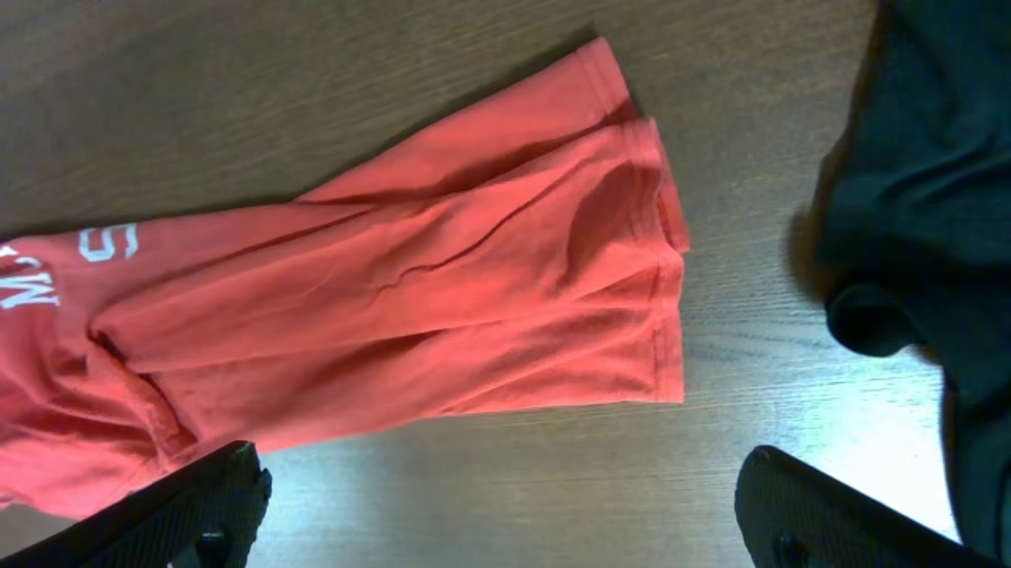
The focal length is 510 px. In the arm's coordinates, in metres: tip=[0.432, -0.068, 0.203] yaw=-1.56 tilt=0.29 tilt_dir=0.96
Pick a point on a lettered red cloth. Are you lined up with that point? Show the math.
Lettered red cloth: pixel (454, 286)
Where the gripper would land: (584, 263)
Offset right in the picture ≈ -0.072 m
Offset up in the picture ≈ -0.019 m
Picture right, in the arm's axes = (cos(yaw), sin(yaw)) = (cos(-1.56), sin(-1.56)) = (0.011, -1.000)
Picture up, in the arm's axes = (-sin(yaw), cos(yaw)) = (1.000, 0.011)
Move = offset right × picture right + offset up × picture up = -0.072 × (0.011, -1.000) + (-0.019) × (1.000, 0.011) = (-0.020, 0.072) m
New position = tip + move = (0.432, -0.068) + (-0.020, 0.072) = (0.412, 0.004) m
Distance to move = √((-0.020)² + 0.072²) = 0.075 m
Lined up (within 0.02 m)? 0.075 ≥ 0.02, so no
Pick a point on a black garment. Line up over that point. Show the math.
Black garment: pixel (918, 221)
Where the gripper would land: (584, 263)
Offset right in the picture ≈ 0.151 m
Offset up in the picture ≈ 0.025 m
Picture right, in the arm's axes = (cos(yaw), sin(yaw)) = (cos(-1.56), sin(-1.56)) = (0.011, -1.000)
Picture up, in the arm's axes = (-sin(yaw), cos(yaw)) = (1.000, 0.011)
Move = offset right × picture right + offset up × picture up = 0.151 × (0.011, -1.000) + 0.025 × (1.000, 0.011) = (0.027, -0.151) m
New position = tip + move = (0.432, -0.068) + (0.027, -0.151) = (0.459, -0.219) m
Distance to move = √(0.027² + (-0.151)²) = 0.153 m
Lined up to begin with (within 0.02 m)? 0.153 ≥ 0.02, so no
